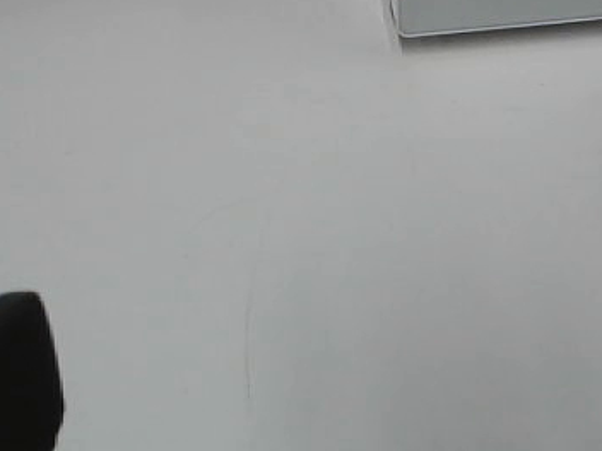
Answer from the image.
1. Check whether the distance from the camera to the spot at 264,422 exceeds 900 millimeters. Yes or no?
No
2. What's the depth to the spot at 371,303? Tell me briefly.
415 millimeters from the camera.
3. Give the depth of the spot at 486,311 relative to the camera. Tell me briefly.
Depth: 403 millimeters.
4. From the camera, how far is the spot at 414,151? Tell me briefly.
471 millimeters from the camera.
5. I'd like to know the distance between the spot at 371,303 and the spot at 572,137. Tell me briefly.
154 millimeters
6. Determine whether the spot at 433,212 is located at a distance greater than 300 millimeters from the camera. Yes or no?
Yes
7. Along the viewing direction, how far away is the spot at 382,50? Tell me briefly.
About 525 millimeters.
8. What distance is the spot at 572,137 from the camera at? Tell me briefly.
I'd estimate 462 millimeters.
